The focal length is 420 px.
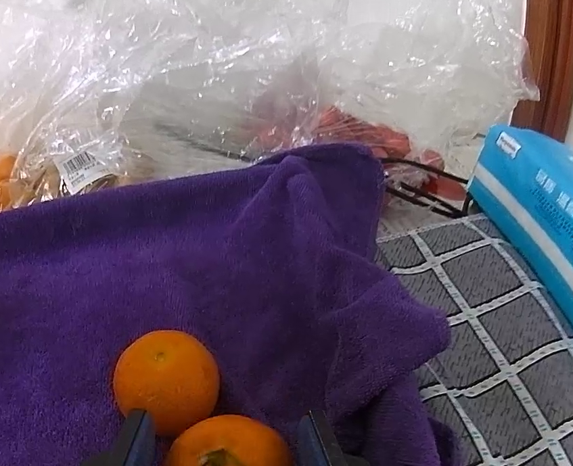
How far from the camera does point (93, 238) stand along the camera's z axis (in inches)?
9.01

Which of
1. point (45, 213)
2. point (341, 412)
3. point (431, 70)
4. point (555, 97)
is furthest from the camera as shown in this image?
point (555, 97)

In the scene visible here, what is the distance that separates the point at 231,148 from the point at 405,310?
184mm

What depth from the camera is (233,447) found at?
0.103 meters

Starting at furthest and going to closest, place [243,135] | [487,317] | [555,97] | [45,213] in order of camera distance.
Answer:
1. [555,97]
2. [243,135]
3. [45,213]
4. [487,317]

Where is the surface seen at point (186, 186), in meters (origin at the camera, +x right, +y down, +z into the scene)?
(-0.057, -0.028, 0.237)

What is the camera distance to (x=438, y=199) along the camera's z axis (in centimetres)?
27.5

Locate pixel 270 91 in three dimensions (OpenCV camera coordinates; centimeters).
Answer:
(-0.8, -9.0, 25.5)

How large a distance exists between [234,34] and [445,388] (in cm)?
21.0

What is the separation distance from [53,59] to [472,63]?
34.0 cm

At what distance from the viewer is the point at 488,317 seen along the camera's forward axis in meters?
0.192

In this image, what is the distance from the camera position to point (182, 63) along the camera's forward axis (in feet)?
0.781

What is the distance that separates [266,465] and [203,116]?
0.721 ft

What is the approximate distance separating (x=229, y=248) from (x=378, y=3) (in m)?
0.311

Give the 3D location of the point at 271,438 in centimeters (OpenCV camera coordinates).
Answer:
(-0.3, 5.8, 10.9)

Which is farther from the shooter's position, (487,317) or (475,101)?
(475,101)

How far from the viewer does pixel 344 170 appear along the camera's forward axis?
0.248 metres

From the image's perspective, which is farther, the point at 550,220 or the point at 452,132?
the point at 452,132

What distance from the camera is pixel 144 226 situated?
234 millimetres

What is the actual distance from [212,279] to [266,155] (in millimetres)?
111

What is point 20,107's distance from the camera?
280 millimetres

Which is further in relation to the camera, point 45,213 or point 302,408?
point 45,213

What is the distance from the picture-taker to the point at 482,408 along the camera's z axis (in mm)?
156
